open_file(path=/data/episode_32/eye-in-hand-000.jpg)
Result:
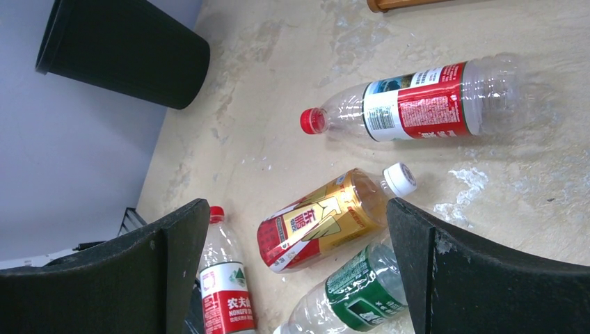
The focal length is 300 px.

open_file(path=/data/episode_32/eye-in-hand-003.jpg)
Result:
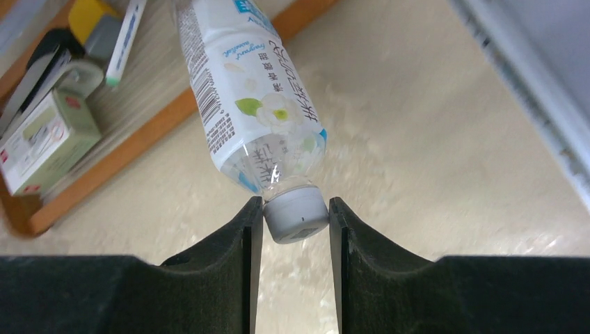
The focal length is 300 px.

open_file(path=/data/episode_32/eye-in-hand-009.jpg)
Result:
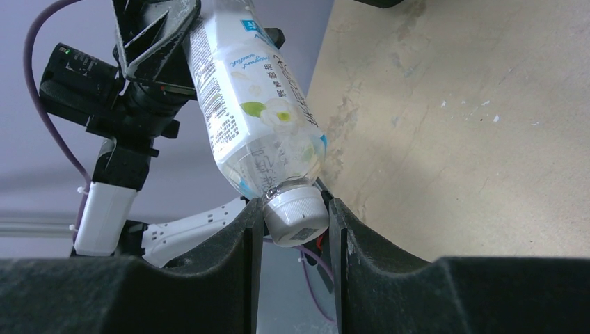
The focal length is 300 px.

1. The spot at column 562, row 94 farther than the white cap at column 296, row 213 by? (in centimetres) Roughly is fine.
12
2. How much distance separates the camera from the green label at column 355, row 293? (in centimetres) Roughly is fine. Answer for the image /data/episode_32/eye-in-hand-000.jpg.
26
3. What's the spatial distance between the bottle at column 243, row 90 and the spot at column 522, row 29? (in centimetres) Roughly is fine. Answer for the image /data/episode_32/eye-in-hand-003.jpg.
21
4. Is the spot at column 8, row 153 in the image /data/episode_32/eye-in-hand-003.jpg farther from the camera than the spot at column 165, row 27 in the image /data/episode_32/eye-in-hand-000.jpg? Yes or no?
no
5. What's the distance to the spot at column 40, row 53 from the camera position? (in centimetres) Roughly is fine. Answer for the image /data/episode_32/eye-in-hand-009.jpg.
57
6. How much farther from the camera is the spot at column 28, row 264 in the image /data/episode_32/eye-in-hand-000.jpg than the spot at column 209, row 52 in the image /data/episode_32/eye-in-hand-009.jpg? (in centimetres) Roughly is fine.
53
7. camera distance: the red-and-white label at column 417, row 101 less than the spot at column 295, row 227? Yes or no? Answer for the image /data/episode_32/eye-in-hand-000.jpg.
yes
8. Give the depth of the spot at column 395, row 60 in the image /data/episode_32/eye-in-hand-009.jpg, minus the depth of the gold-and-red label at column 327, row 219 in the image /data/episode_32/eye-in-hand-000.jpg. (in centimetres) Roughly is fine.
16
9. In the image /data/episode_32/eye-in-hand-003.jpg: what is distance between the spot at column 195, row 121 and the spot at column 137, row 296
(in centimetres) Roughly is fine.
28
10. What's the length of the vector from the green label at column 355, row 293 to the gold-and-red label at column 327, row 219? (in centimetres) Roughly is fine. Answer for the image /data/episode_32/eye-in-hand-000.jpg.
7
